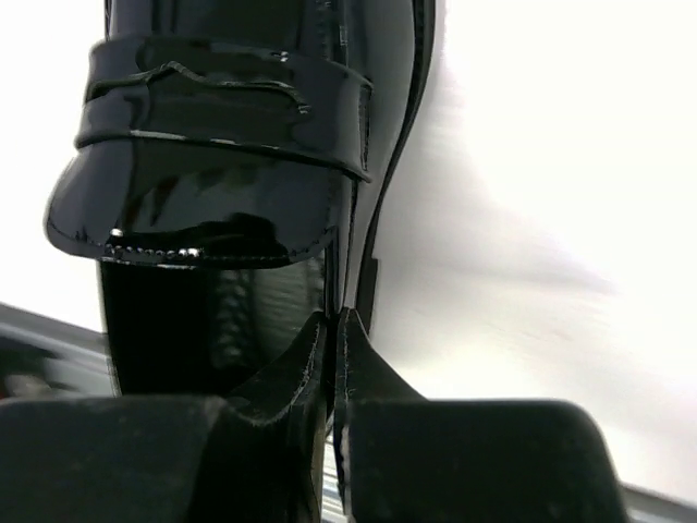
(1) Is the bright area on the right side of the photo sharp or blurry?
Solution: It's blurry and washed out, with very little detail.
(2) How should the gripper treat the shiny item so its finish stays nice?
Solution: Grip it gently by the edge and avoid dragging the hard jaws across the glossy surface, which could scuff.
(3) How far is the loafer at column 218, row 142 laterally from where the fingertips are? Reply in plain English.
Solution: Measured sideways from the fingers, the position of the loafer at column 218, row 142 is 24 millimetres to the left.
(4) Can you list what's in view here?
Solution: There's a shiny black loafer, a pair of dark gripper fingers, and a bright white surface behind them.
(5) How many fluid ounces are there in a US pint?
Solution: There are 16 US fluid ounces in a US pint.
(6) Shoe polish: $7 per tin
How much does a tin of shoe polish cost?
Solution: A tin of shoe polish costs $7.
